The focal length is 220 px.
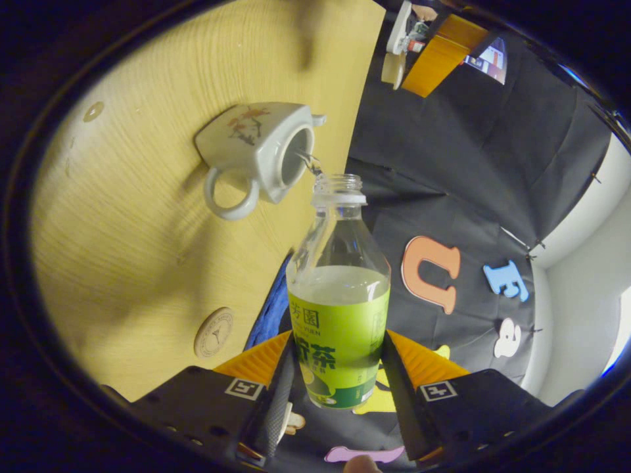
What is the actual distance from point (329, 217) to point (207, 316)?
179 mm

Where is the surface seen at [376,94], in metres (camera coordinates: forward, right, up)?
(0.797, 0.270, 0.817)

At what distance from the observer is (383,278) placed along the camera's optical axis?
104 millimetres

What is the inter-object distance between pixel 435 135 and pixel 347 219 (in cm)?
101.7

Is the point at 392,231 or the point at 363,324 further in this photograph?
the point at 392,231

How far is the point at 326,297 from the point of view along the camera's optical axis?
0.097 metres

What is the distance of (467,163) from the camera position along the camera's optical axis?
774 millimetres

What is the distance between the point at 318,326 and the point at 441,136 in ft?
3.563

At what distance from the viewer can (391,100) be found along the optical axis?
31.11 inches

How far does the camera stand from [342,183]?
0.107 meters

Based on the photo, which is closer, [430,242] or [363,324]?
[363,324]

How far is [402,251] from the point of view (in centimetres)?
74.9

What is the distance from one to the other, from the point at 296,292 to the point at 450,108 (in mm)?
1261

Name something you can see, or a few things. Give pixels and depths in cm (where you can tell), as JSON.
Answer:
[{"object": "round coaster", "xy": [213, 333]}, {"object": "white lid", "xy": [399, 76]}, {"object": "teapot", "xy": [253, 144], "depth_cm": 8.5}]

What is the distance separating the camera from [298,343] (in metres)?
0.113

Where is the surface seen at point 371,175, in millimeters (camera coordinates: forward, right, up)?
(918, 255, 327)

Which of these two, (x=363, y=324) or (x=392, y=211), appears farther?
(x=392, y=211)

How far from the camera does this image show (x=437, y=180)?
864 millimetres
